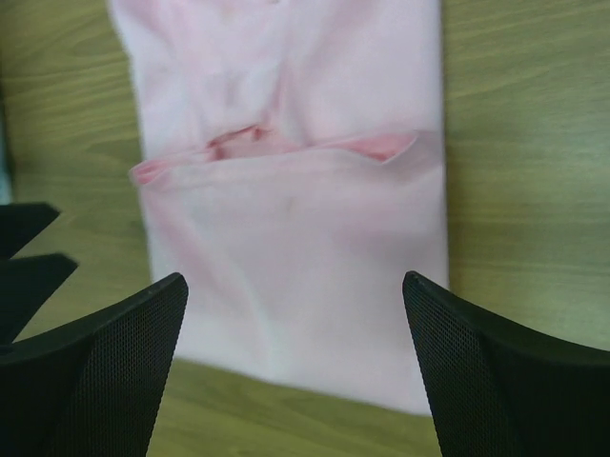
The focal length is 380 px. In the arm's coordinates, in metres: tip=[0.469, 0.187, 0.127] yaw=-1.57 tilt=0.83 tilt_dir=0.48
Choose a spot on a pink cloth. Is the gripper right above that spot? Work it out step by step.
Pink cloth: pixel (295, 219)
Spot straight below the gripper: (373, 235)
Gap right in the picture: about -0.058 m
Gap up in the picture: about 0.009 m
Picture right, in the arm's axes = (cos(yaw), sin(yaw)) = (cos(-1.57), sin(-1.57)) = (0.001, -1.000)
Picture up, in the arm's axes = (-sin(yaw), cos(yaw)) = (1.000, 0.001)
Move = gap right * picture right + gap up * picture up = -0.058 * (0.001, -1.000) + 0.009 * (1.000, 0.001) = (0.009, 0.058) m
Target = tip + move = (0.469, 0.187) + (0.009, 0.058) = (0.478, 0.245) m
Length of the move = sqrt(0.009^2 + 0.058^2) = 0.059 m
Lined up (within 0.02 m)? 0.059 >= 0.02, so no
